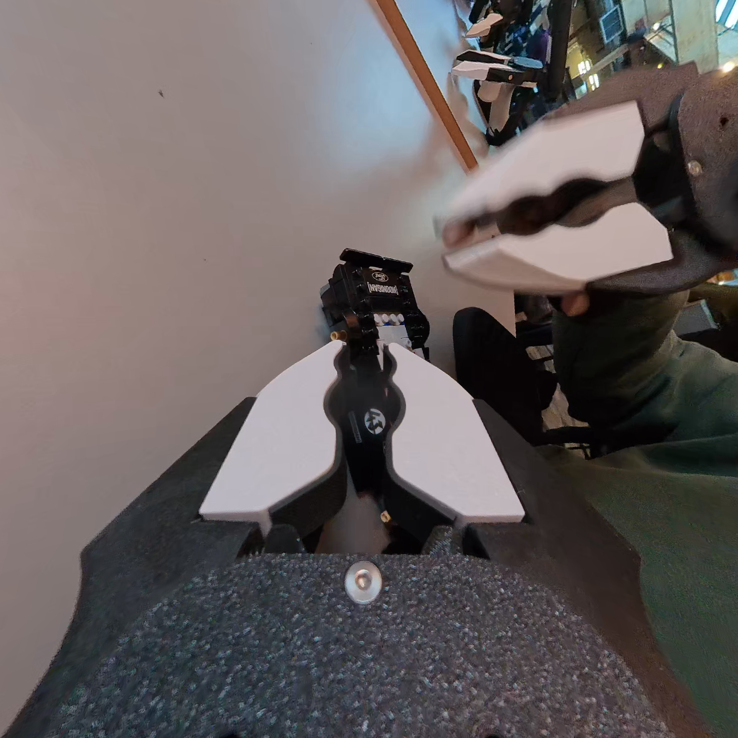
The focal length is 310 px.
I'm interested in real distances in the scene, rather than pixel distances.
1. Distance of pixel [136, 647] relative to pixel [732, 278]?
About 384.9 cm, straight-line.
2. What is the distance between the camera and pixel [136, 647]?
Somewhere near 4.2 cm.
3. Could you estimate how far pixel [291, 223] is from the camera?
Approximately 17.4 cm.
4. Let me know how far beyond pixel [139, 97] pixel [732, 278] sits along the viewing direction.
Pixel [732, 278] is farther by 232.3 cm.
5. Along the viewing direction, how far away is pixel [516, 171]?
Somewhere near 12.0 cm.
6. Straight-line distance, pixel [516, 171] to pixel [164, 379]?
My estimate is 15.3 cm.
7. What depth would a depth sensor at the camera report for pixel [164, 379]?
Estimated at 11.0 cm.
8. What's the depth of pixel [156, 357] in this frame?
Looks like 11.0 cm.
